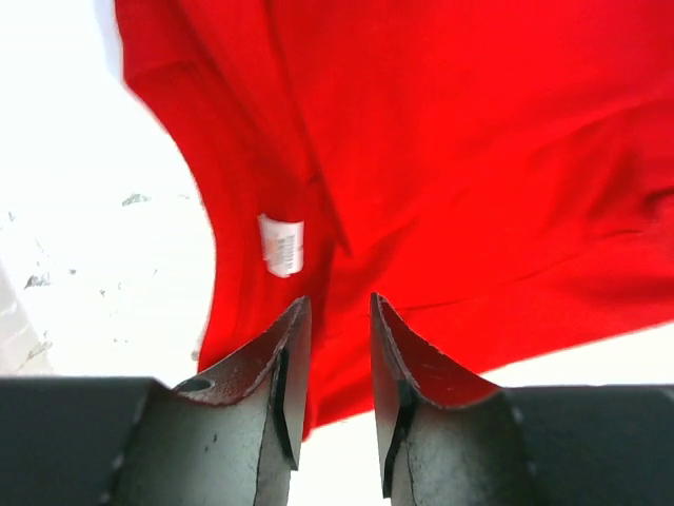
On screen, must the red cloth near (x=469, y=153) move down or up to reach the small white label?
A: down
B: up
A
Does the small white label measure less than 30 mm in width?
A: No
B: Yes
B
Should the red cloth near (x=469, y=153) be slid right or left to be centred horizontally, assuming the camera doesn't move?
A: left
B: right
A
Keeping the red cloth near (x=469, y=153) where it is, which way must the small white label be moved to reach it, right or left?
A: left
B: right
B
